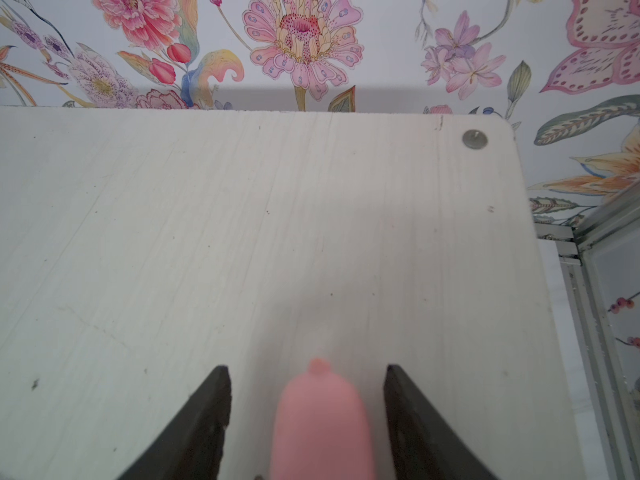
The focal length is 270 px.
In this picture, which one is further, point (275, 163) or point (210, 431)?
point (275, 163)

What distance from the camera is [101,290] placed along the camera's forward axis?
5.17 inches

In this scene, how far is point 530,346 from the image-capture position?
10.5cm

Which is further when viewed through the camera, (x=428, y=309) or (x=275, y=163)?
(x=275, y=163)

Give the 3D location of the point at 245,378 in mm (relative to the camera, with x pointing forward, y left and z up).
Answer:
(108, 30, -51)

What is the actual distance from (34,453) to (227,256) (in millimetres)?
101

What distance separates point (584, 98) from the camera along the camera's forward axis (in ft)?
1.075

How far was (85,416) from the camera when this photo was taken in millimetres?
107

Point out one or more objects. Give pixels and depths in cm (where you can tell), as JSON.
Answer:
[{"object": "top tier", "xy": [222, 228], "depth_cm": 14.1}, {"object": "pink pig", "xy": [321, 419]}]

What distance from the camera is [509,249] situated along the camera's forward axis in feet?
0.399

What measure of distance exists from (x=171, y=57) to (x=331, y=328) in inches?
17.67

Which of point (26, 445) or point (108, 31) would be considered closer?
point (26, 445)

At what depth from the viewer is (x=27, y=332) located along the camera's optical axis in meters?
0.125

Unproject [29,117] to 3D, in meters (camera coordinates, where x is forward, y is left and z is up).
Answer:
(0.207, 0.245, 0.096)

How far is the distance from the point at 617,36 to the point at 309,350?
0.405 m

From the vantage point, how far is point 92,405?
109 mm

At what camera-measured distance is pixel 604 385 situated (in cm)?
42.0
